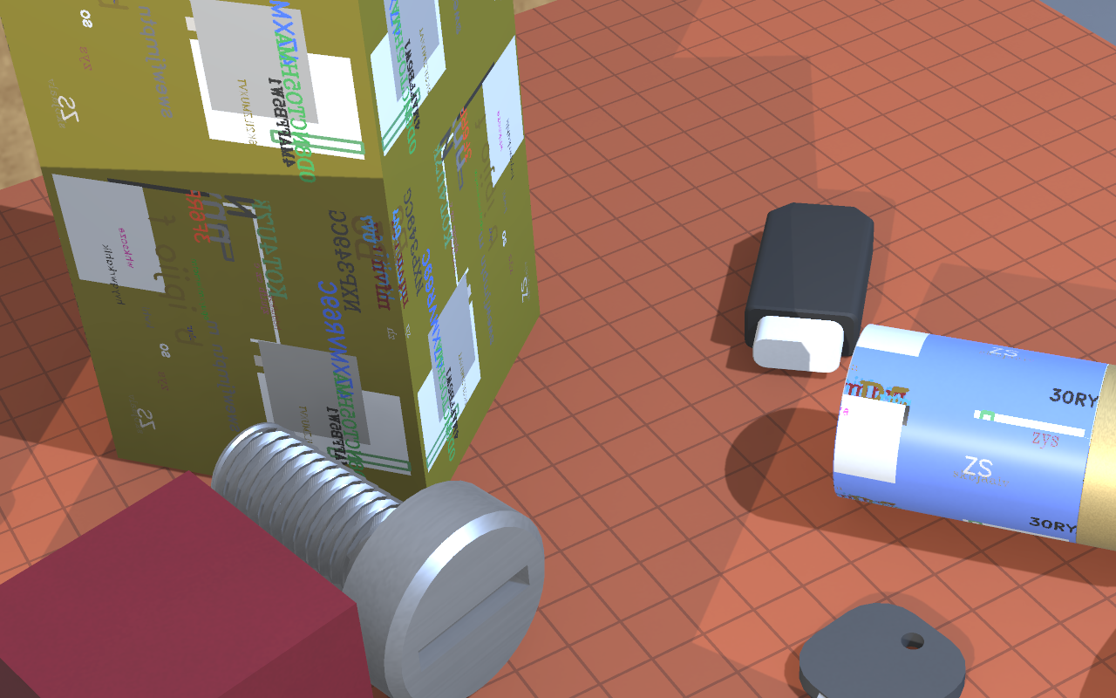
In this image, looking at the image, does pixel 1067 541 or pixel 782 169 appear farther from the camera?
pixel 782 169

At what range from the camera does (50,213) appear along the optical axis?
478 millimetres

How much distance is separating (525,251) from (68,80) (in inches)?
4.24

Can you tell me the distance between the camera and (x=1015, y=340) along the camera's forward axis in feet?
1.373

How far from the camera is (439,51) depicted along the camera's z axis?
35.4 cm

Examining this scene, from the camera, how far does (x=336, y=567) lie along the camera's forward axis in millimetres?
348

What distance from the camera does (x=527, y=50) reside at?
20.59 inches

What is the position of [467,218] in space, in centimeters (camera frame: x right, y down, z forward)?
(-1.7, -2.5, 38.1)

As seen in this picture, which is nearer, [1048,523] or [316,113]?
[316,113]

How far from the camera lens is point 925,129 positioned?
0.482 m

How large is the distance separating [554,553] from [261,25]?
114 mm

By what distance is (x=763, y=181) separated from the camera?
0.470 metres

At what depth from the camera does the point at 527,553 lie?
344 mm

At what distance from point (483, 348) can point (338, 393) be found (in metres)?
0.039

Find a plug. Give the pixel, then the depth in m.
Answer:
(809, 286), 0.418 m

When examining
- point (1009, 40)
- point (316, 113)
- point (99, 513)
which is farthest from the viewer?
point (1009, 40)

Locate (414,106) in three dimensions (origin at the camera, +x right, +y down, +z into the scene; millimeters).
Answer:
(-25, -42, 347)

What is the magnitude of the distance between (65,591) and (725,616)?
0.386 feet
